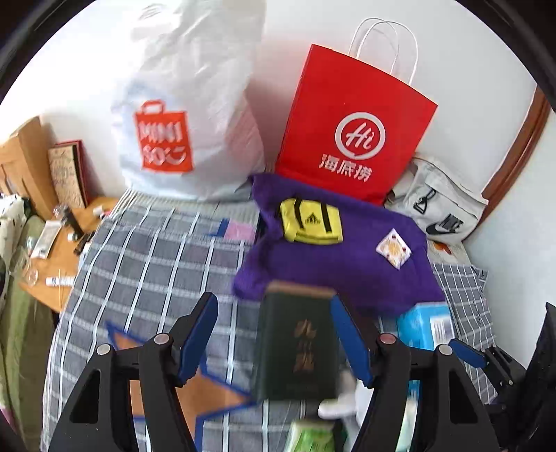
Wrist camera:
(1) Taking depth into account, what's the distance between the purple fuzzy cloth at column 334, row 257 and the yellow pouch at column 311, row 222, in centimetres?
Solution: 6.6cm
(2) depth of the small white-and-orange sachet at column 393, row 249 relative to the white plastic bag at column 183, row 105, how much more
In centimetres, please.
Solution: 18.1cm
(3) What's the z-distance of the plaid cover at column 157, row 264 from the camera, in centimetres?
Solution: 25.5cm
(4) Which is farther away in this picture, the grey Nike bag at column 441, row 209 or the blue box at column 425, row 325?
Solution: the grey Nike bag
